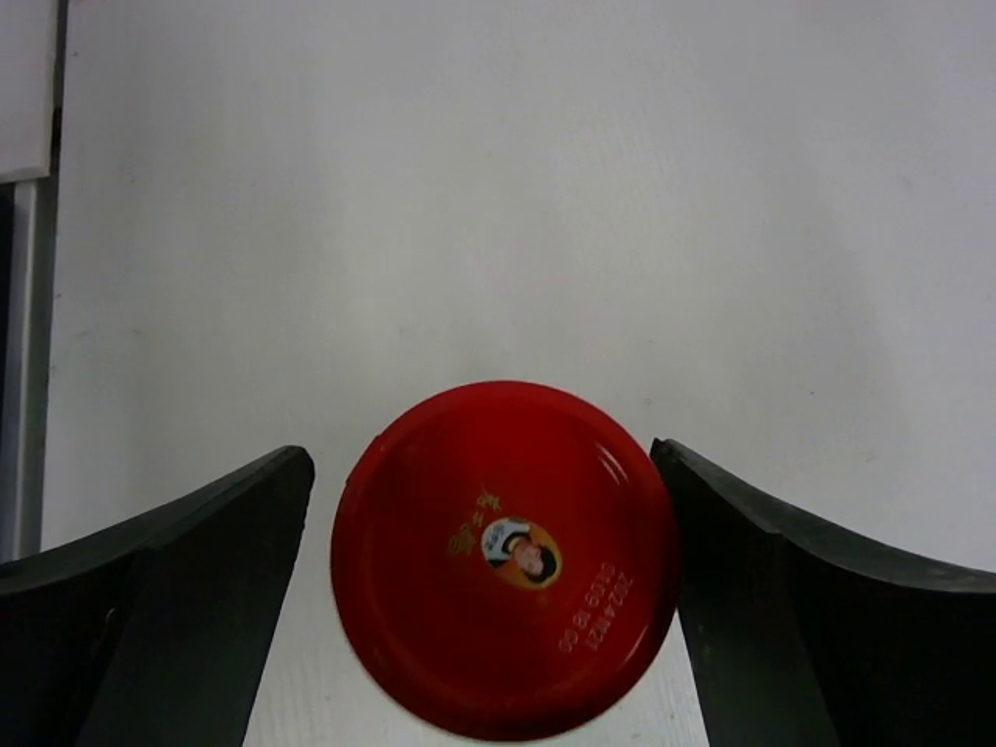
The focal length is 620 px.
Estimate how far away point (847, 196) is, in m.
0.28
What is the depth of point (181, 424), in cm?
25.8
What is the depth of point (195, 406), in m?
0.26
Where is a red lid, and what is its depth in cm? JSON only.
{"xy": [506, 537], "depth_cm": 11.0}
